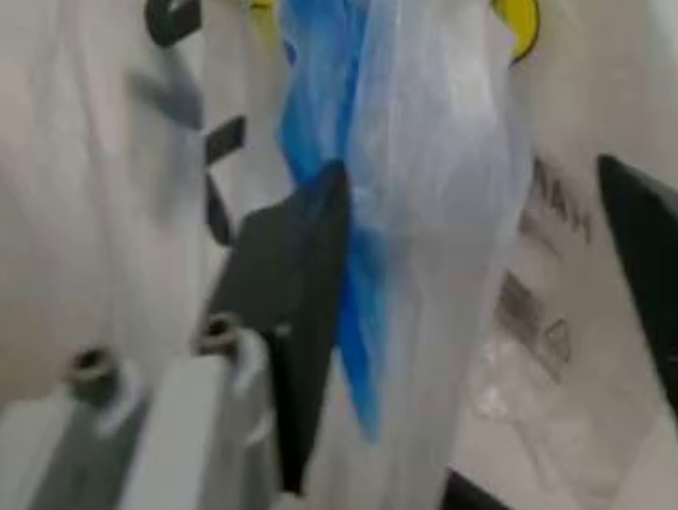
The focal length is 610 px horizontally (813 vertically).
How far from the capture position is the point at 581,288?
0.295 m

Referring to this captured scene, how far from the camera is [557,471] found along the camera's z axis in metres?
0.325

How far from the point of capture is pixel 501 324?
35.2cm

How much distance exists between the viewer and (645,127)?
24.1 cm

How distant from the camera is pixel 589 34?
0.252 metres

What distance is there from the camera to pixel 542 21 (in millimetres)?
270

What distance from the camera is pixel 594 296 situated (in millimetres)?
290

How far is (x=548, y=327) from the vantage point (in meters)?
0.321

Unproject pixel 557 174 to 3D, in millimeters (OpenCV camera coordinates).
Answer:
(108, -29, 288)

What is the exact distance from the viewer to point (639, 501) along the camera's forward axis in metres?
0.410
